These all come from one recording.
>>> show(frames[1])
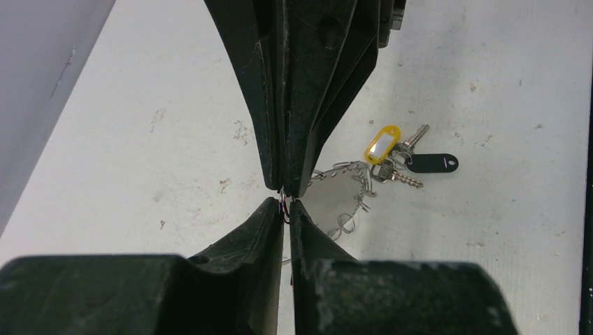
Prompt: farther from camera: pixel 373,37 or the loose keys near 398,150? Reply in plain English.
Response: I'd go with the loose keys near 398,150.

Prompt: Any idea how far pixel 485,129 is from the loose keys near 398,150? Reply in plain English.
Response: Just about 3.4 inches.

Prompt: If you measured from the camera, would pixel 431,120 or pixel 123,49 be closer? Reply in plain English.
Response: Pixel 431,120 is in front.

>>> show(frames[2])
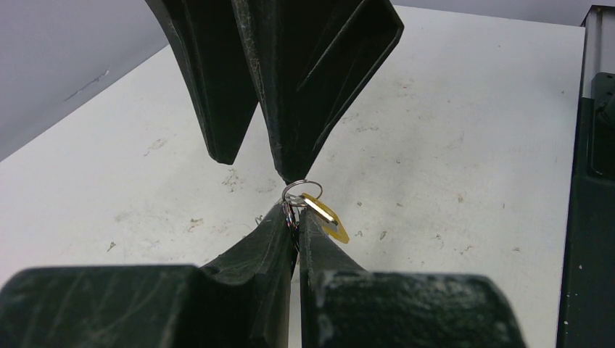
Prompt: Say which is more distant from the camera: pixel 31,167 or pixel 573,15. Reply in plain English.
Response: Probably pixel 573,15.

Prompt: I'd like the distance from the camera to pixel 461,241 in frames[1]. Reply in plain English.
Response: Roughly 10.9 inches from the viewpoint.

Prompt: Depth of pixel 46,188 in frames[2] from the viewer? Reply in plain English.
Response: It's about 16.5 inches away.

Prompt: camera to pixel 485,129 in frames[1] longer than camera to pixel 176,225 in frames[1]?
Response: No

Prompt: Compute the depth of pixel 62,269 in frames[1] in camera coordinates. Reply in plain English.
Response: 1.3 inches from the camera.

